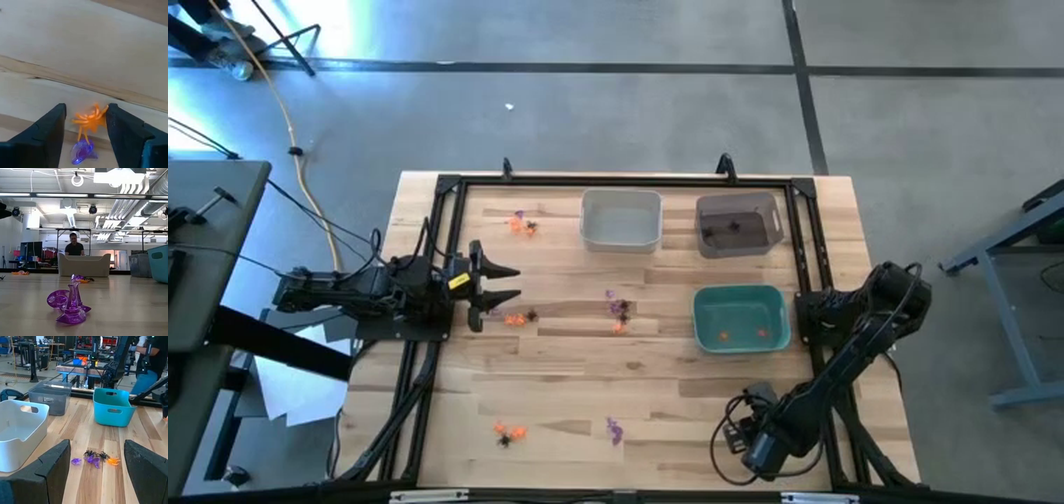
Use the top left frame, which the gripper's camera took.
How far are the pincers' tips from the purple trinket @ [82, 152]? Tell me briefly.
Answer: Straight-line range from the fingertips to the purple trinket @ [82, 152]: 1.5in.
